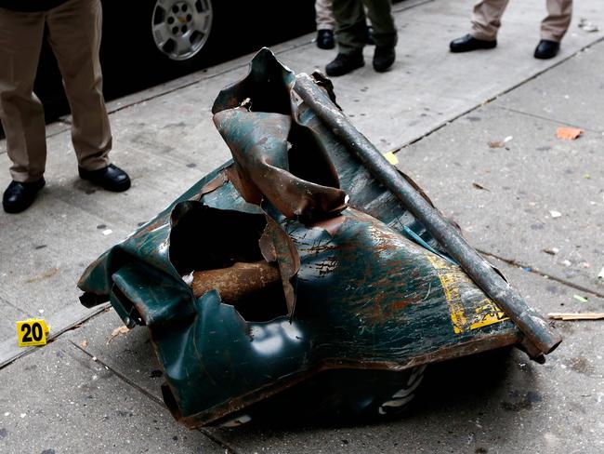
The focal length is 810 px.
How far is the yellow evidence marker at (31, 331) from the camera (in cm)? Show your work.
Edge pixels: (16, 330), (49, 330)
Physical span parallel to the image plane ≈ 12.7 cm
Span in the image = 49 − 16 = 33 px
Depth = focal length × physical span ÷ span in the image = 810 × 12.7 ÷ 33 = 311.7 cm
